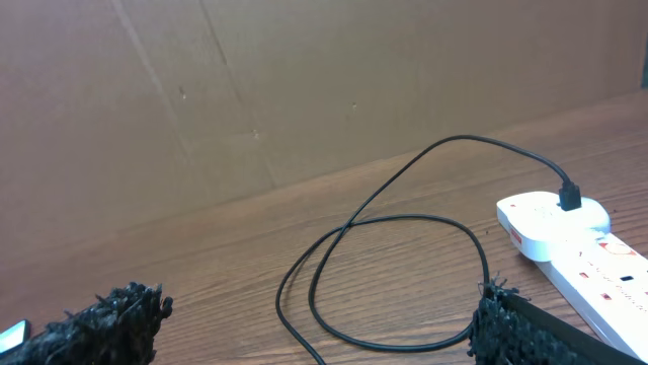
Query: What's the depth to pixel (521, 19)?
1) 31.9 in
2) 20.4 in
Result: 2
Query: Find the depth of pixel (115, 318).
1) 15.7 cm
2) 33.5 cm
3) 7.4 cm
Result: 3
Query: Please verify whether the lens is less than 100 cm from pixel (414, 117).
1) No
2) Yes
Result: 2
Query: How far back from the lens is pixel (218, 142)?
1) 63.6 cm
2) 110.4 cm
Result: 1
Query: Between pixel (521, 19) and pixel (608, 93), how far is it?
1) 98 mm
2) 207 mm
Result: 2
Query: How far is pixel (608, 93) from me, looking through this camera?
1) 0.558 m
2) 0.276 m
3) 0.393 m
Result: 1
